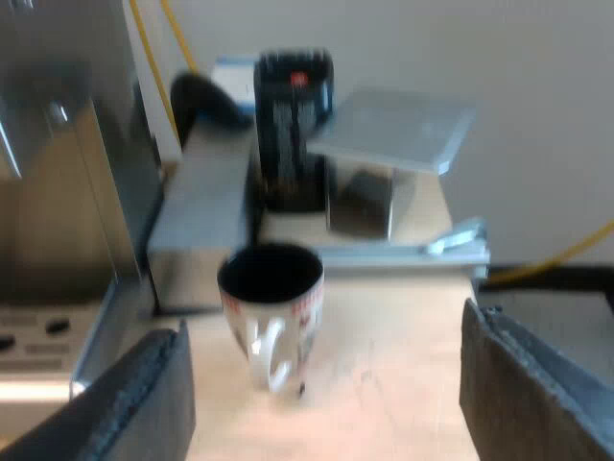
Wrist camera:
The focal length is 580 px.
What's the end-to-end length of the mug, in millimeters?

117 mm

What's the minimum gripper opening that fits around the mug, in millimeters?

72 mm

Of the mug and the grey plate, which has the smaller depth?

the mug

